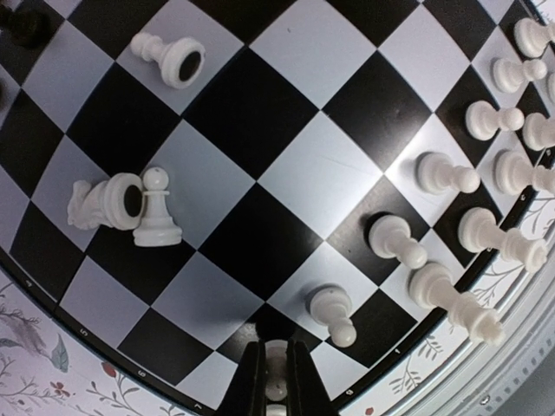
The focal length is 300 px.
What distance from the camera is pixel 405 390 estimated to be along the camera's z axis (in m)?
0.15

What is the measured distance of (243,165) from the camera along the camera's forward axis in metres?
0.09

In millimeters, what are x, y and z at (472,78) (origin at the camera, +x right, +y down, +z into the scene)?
(80, -51, 95)

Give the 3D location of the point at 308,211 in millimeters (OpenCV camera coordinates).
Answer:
(11, 2, 99)

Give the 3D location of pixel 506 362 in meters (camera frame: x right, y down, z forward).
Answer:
(0.177, 0.121, 0.154)

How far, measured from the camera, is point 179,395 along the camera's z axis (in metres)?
0.11

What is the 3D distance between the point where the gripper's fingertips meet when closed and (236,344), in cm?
2.2

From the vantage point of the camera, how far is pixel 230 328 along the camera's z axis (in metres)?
0.11

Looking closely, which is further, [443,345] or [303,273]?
[443,345]

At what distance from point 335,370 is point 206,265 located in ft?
0.24

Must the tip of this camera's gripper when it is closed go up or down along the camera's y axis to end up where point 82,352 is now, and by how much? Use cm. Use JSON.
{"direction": "down", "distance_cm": 2.8}

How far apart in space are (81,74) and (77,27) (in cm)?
2.0

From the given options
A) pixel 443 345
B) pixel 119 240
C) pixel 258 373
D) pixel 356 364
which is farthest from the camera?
pixel 443 345

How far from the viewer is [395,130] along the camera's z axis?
0.315ft

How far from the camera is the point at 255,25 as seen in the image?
0.278ft

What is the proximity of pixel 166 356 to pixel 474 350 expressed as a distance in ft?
0.60

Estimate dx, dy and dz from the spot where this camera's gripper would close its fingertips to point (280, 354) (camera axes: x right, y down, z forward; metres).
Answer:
(0.002, -0.002, -0.004)

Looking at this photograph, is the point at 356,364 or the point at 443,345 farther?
the point at 443,345

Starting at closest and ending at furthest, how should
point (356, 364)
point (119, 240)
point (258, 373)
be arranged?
point (258, 373)
point (119, 240)
point (356, 364)

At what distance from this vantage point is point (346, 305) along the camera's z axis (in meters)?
0.10

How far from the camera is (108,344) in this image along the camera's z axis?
4.12 inches

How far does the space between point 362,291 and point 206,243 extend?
0.202 ft

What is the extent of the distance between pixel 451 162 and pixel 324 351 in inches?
3.56

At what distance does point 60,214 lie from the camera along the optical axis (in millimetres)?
92

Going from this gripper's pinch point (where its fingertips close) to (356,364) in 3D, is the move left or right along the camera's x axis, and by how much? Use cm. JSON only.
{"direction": "right", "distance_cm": 3.7}

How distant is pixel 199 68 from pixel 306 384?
0.313ft
